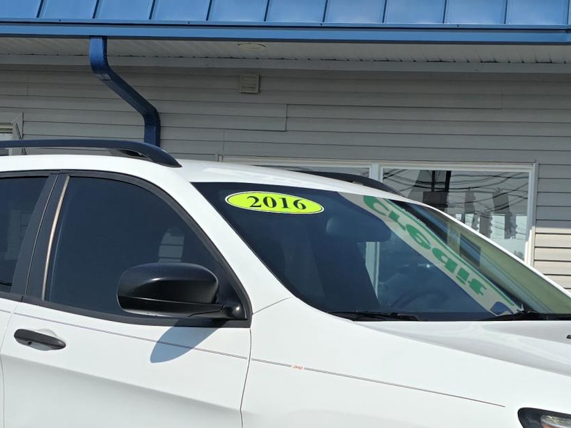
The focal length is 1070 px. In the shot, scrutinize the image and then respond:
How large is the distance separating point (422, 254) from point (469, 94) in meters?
5.40

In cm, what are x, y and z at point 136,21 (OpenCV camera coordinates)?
(-117, -151, 876)

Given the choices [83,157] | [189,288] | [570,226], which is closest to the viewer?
[189,288]

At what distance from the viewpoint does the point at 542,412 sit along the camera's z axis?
2659 millimetres

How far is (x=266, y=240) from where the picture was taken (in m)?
3.61

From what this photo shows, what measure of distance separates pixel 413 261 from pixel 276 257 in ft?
2.03

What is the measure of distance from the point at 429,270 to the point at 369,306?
0.47 metres

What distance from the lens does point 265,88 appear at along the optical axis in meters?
9.59

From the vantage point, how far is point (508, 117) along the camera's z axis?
9.05 m

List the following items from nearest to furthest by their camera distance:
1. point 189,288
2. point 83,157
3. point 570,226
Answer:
point 189,288
point 83,157
point 570,226

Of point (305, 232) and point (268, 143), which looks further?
point (268, 143)

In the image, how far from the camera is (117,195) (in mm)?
4008

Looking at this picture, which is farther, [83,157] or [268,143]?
[268,143]

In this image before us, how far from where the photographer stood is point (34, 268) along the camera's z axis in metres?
4.06

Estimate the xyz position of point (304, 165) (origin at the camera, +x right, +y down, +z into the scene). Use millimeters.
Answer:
(169, -420, 9434)

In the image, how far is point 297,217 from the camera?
3834mm

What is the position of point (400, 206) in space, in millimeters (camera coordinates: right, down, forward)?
(479, -29, 4419)

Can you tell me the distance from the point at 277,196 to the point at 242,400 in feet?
3.04

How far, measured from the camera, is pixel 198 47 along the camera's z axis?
9035mm

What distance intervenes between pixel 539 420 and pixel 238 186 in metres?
1.60

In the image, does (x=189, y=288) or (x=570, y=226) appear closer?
(x=189, y=288)

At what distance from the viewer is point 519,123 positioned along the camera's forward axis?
29.6 feet

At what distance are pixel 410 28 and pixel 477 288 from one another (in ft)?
15.5
